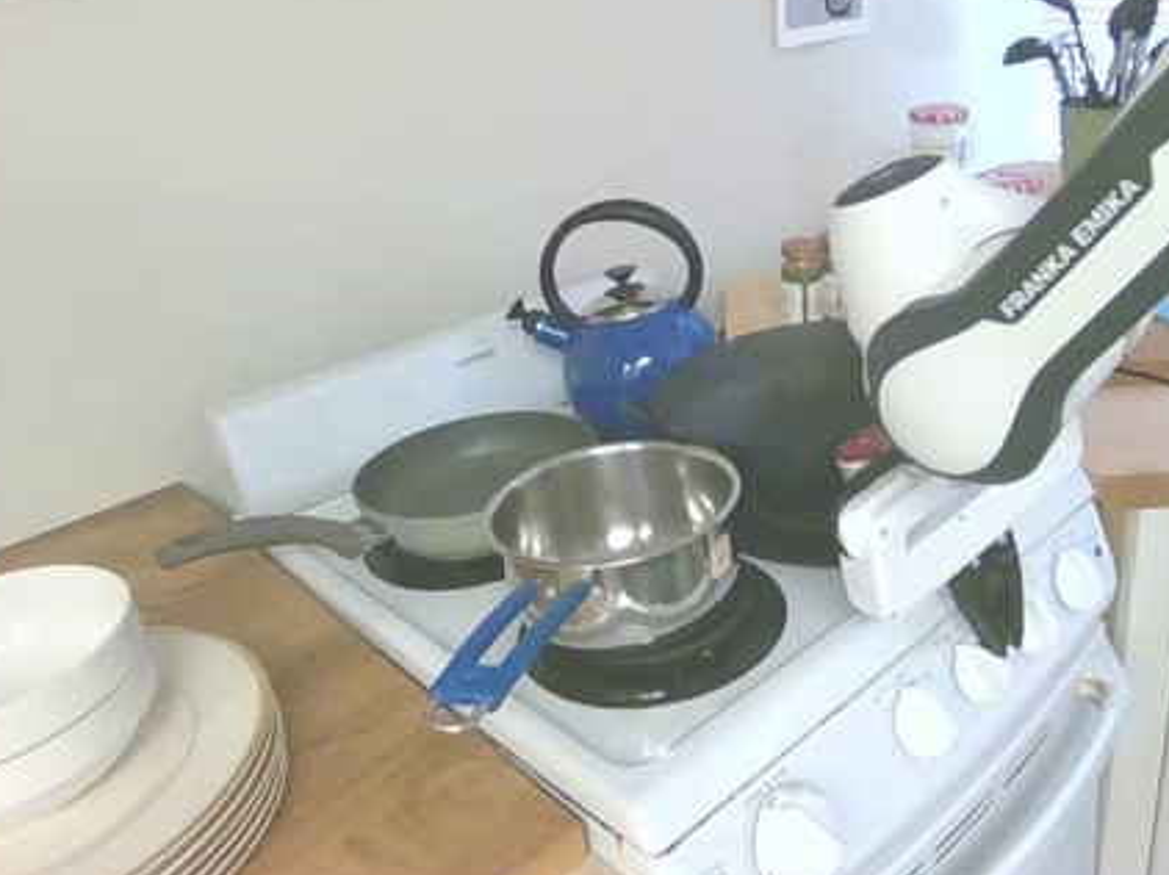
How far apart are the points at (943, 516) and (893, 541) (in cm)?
4.5
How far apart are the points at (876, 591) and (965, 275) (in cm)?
21.5
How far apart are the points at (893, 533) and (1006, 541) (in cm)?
11.6
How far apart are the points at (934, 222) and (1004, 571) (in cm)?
26.4
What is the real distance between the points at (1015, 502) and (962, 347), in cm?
25.3
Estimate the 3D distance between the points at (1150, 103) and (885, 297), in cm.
22.2
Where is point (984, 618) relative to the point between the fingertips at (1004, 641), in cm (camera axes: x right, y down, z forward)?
-1.9, -2.1, -2.2
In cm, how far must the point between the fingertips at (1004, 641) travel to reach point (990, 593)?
5.6
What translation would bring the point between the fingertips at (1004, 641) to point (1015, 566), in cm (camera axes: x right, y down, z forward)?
0.1, -5.7, -2.4
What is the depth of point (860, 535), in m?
0.647
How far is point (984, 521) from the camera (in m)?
0.693
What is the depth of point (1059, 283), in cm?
45.2
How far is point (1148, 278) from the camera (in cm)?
43.0
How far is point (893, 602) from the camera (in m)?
0.657
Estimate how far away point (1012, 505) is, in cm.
70.6
